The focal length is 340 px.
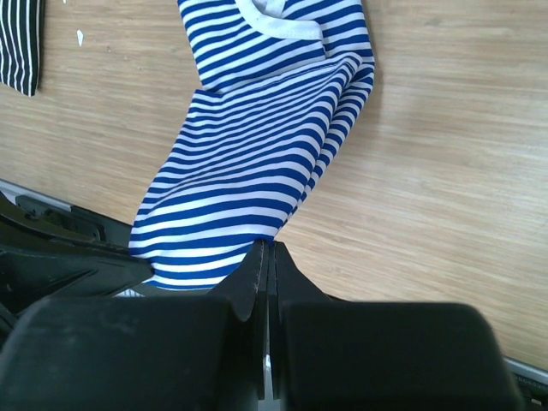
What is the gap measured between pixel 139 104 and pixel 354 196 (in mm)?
255

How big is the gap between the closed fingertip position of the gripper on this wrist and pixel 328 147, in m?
0.094

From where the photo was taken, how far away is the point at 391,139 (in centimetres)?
26.4

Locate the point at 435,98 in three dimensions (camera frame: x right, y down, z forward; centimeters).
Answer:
(11.6, -7.7, 24.1)

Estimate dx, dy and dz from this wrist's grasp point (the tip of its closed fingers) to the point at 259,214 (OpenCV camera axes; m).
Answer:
(-0.005, -0.013, 0.019)

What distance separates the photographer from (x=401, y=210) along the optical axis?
10.97 inches

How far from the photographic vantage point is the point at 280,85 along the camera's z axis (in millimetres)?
262

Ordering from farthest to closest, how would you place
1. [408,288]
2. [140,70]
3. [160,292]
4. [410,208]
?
[160,292] > [140,70] > [408,288] > [410,208]

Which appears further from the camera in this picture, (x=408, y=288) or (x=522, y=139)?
(x=408, y=288)

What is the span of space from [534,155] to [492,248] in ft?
0.245

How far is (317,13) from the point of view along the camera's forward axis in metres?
0.245

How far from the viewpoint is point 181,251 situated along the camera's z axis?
19.9 cm

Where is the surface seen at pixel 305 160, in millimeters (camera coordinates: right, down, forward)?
(17, -25, 188)

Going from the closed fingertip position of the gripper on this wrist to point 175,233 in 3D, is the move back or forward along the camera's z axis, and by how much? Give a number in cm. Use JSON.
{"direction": "forward", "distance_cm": 5.2}

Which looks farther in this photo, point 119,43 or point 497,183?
point 119,43

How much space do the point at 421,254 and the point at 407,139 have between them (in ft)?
0.324

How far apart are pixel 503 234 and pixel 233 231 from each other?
8.17 inches

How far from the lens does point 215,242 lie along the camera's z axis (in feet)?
0.594

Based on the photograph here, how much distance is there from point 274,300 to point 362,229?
23.4 centimetres

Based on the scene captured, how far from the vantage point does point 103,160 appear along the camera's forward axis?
1.404 ft

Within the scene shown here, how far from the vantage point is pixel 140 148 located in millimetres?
390

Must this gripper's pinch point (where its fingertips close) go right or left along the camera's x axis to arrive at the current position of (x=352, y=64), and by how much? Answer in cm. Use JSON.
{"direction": "right", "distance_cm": 5.7}

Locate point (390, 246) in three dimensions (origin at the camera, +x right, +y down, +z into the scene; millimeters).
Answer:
(101, 36, 293)

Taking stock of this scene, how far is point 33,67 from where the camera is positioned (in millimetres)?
411

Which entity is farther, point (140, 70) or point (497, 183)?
point (140, 70)

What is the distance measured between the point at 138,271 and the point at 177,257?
0.047 metres

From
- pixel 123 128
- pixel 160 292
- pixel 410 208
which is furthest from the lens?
pixel 160 292
